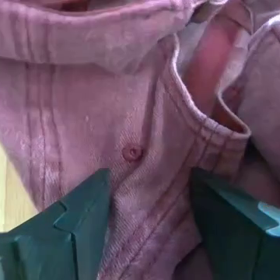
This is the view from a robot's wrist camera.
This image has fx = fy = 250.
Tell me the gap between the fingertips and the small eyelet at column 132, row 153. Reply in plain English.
Right now, the small eyelet at column 132, row 153 is 1.7 cm from the gripper tips.
